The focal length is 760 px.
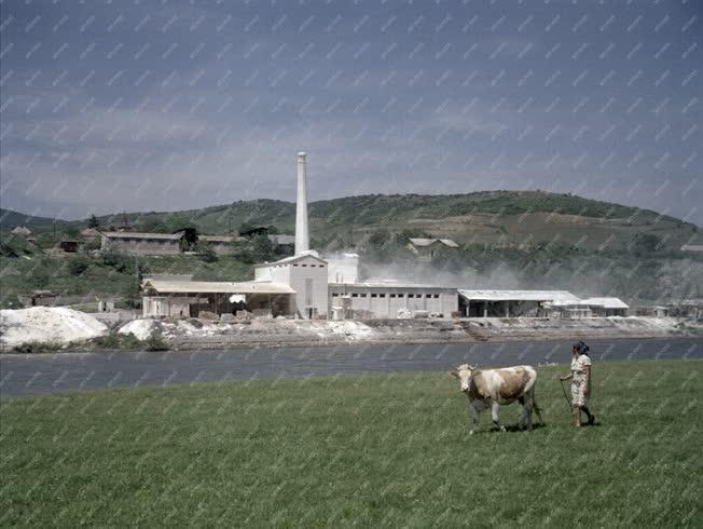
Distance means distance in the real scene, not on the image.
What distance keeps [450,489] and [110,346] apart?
47.0m

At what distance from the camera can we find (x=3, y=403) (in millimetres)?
19562

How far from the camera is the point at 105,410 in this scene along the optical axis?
17000 mm

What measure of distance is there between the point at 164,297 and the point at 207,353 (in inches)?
541

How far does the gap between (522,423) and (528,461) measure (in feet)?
7.43

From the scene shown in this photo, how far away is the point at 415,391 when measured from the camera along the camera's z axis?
18.3 m

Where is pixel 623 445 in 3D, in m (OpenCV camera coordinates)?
(3.80, 2.52, 10.57)

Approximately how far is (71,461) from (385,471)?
4.89m

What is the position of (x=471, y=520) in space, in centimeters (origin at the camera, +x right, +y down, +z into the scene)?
(124, 264, 781)

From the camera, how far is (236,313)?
6362 centimetres

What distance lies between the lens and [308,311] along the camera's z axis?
66812 mm

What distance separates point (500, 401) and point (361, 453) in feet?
9.05

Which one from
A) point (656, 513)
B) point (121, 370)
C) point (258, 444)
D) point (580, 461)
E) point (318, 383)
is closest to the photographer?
point (656, 513)

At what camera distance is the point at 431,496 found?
8633 millimetres

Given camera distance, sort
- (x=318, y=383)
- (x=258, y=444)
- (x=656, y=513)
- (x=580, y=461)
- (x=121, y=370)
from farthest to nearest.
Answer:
1. (x=121, y=370)
2. (x=318, y=383)
3. (x=258, y=444)
4. (x=580, y=461)
5. (x=656, y=513)

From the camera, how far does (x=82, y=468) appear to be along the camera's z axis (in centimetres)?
1083

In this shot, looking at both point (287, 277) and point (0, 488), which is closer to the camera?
point (0, 488)

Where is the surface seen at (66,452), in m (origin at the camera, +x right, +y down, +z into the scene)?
(-4.51, 2.98, 11.99)

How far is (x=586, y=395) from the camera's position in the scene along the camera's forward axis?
12094 millimetres

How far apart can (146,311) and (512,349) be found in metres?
30.6

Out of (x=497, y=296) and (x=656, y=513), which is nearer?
(x=656, y=513)

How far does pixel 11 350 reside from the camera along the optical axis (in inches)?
1943
